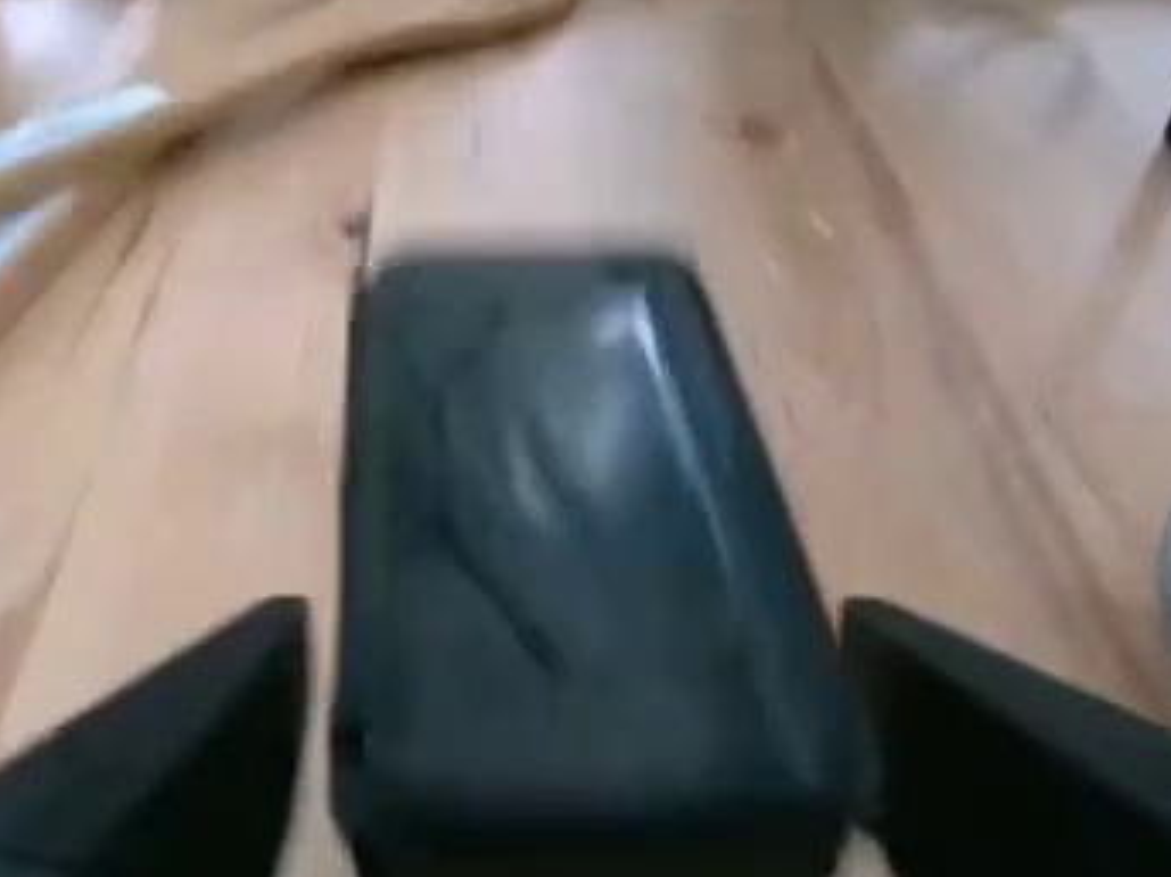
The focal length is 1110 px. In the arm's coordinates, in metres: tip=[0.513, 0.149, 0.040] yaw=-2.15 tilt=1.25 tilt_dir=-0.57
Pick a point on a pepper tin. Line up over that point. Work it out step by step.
Pepper tin: at (571, 595)
Where the gripper would land: (584, 664)
Offset right in the image ≈ -0.004 m
Offset up in the image ≈ -0.017 m, ignoring height (the point only appears above the landing spot because of the viewpoint)
Image right, in the arm's axes = (cos(yaw), sin(yaw)) = (cos(-2.15), sin(-2.15)) = (-0.547, -0.837)
Image up, in the arm's axes = (-sin(yaw), cos(yaw)) = (0.837, -0.547)
Move = offset right × image right + offset up × image up = -0.004 × (-0.547, -0.837) + (-0.017) × (0.837, -0.547) = (-0.012, 0.013) m
Target = tip + move = (0.513, 0.149) + (-0.012, 0.013) = (0.501, 0.162) m
Distance to move = √((-0.012)² + 0.013²) = 0.018 m
Lined up already (within 0.02 m)? 0.018 < 0.02, so yes
